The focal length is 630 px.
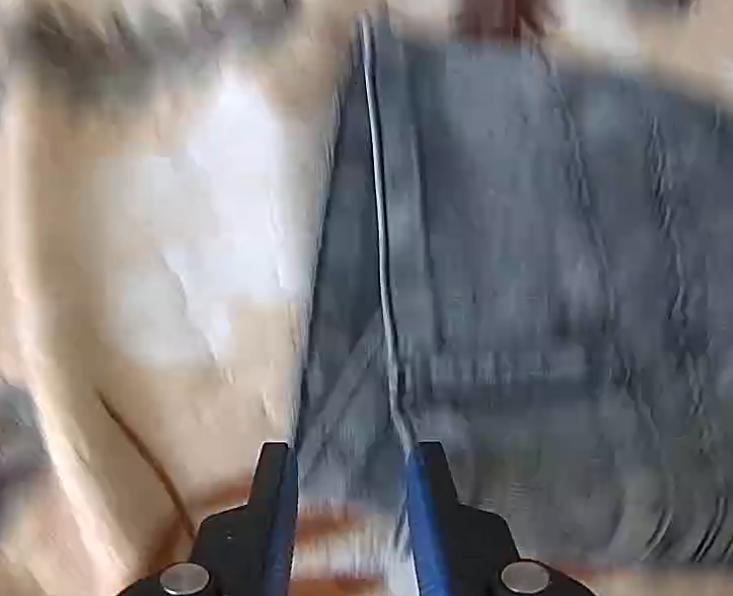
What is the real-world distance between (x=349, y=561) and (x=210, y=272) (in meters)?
0.101

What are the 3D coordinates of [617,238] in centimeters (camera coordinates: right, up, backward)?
(8.5, 2.0, -19.7)

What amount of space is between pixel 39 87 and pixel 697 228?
9.86 inches

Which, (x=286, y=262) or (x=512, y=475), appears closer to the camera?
(x=512, y=475)

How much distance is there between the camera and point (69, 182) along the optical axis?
196mm

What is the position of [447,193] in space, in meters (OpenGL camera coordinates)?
(0.026, 0.034, -0.197)

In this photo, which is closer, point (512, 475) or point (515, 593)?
point (515, 593)

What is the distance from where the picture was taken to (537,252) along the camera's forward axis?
0.632ft

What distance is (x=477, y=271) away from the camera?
7.46 inches

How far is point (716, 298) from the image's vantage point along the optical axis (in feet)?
0.647

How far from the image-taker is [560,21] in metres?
0.292

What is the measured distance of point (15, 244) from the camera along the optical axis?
0.174 meters

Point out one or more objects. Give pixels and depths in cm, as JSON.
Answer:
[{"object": "leaf-print blanket", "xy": [106, 253], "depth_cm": 19.3}, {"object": "pants", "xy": [703, 305], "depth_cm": 19.5}]

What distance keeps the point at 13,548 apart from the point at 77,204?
0.116m

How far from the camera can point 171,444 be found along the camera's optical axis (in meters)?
0.176

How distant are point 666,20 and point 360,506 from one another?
0.323 metres

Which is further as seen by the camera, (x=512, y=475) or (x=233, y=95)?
(x=233, y=95)

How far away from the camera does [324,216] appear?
20.8cm
